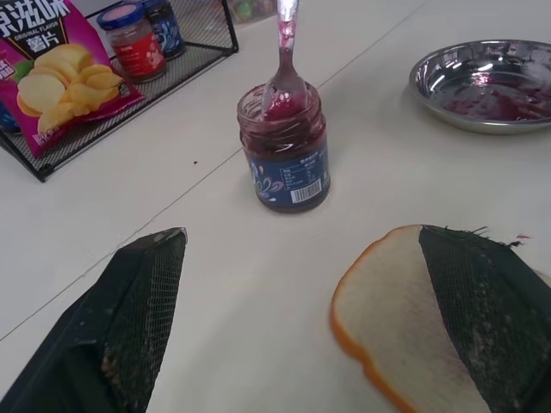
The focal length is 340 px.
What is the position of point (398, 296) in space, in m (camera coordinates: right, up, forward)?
(0.067, -0.048, 0.185)

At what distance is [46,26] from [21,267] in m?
0.23

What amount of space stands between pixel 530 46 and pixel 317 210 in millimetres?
248

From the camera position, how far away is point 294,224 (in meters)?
0.25

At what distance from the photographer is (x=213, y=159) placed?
32.2 centimetres

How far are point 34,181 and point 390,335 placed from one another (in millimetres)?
369

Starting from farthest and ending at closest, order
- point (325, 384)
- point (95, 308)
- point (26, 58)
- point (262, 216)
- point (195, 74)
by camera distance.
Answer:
point (195, 74)
point (26, 58)
point (262, 216)
point (325, 384)
point (95, 308)

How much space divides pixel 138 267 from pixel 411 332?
0.15 m

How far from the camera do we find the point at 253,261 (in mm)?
236

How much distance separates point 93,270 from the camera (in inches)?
10.07

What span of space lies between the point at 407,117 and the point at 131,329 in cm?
31.0

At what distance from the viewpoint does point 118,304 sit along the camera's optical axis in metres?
0.06

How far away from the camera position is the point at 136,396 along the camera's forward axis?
66 mm

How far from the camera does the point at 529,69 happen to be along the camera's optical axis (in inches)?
11.82

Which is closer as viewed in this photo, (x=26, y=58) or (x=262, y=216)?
(x=262, y=216)

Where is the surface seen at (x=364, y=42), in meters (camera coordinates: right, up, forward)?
(0.116, 0.214, 0.435)

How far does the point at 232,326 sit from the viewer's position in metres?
0.21

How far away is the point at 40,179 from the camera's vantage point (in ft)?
1.12

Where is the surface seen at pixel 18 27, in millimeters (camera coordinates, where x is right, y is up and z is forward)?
(-232, 164, 306)

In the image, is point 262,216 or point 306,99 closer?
point 306,99

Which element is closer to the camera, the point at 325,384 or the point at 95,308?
the point at 95,308

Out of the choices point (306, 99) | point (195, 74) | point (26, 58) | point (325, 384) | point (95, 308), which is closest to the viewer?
point (95, 308)

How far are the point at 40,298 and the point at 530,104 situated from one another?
0.42 meters
